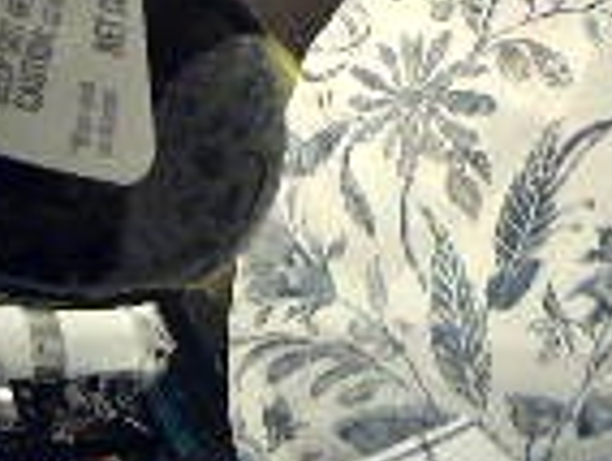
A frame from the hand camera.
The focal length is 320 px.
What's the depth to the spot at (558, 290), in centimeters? Along the camera's viewing axis, the spot at (558, 290) is 16.4 cm out.
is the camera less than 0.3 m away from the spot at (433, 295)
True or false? true
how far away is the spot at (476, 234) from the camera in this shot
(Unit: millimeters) The z-distance from the camera to the spot at (476, 234) is 186 mm.
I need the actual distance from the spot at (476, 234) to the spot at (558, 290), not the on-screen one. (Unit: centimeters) The spot at (476, 234) and the spot at (558, 290) sit about 5.8 cm from each other.
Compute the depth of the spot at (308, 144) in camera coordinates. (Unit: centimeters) The spot at (308, 144) lies at roughly 24.5 cm from the camera.
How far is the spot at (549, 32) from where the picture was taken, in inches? From the lens, the spot at (549, 32) is about 5.6 in away.
